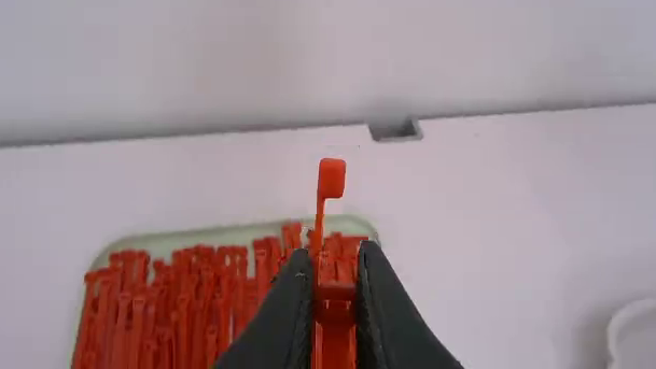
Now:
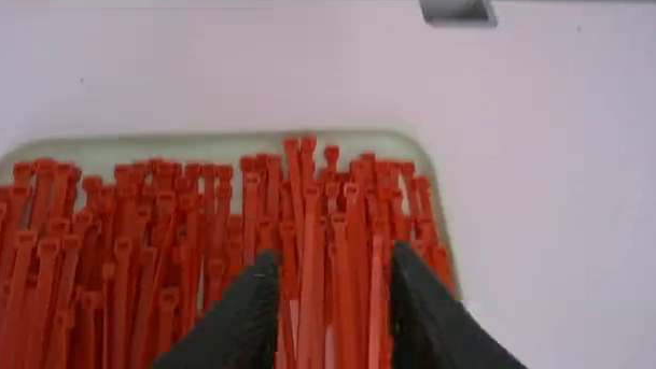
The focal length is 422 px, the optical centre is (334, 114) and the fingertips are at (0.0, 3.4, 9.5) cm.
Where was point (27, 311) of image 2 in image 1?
[127, 342]
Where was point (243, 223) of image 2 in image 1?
[257, 282]
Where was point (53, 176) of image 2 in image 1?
[134, 260]
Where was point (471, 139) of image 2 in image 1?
[407, 218]
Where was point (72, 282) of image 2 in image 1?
[153, 323]
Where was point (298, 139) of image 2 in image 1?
[290, 225]
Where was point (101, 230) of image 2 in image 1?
[167, 292]
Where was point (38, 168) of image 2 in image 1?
[123, 256]
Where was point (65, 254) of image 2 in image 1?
[147, 306]
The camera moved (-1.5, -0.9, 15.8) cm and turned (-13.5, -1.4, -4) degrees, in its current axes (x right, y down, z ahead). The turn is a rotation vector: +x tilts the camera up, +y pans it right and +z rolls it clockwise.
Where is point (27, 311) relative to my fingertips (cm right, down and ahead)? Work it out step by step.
In image 1: (127, 342)
Lens distortion: small
Without the rotation = (127, 342) rotated by (13.5, 1.4, 4) degrees = (146, 212)
Disparity in x = 146 − 27 = 119 px
Pixels from centre = 146 − 334 = -188 px
Depth = (focal length × move right − pixels from centre × move ahead) ÷ disparity = (422 × (-1.5) − (-188) × 15.8) ÷ 119 = (-633 − (-2970.4)) ÷ 119 = 2337.4 ÷ 119 = 19.6 cm
Right of the camera ≈ -14.4 cm
Down from the camera ≈ 9.3 cm
From the fingertips = (right, down, depth) − fingertips = (-14.4, 9.3, 19.6) − (0.0, 3.4, 9.5) = (-14.4, 5.9, 10.1) cm
If I closed now, would that point be between the fingertips? no
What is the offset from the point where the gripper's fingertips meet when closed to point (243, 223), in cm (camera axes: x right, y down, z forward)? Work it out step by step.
In image 1: (257, 282)
Lens distortion: small
Without the rotation = (257, 282) rotated by (13.5, 1.4, 4) degrees = (264, 170)
Disparity in y = 170 − 223 = -53 px
Pixels from centre = 170 − 114 = 56 px
Depth = (focal length × move down − pixels from centre × move ahead) ÷ disparity = (422 × (-0.9) − 56 × 15.8) ÷ (-53) = (-379.8 − 884.8) ÷ (-53) = -1264.6 ÷ (-53) = 23.9 cm
Right of the camera = (x − centre x) × depth ÷ focal length = (243 − 334) × 23.9 ÷ 422 = -5.2 cm
Down from the camera = (y − centre y) × depth ÷ focal length = (223 − 114) × 23.9 ÷ 422 = 6.2 cm
From the fingertips = (right, down, depth) − fingertips = (-5.2, 6.2, 23.9) − (0.0, 3.4, 9.5) = (-5.2, 2.8, 14.4) cm
If I closed now, would that point be between the fingertips? no
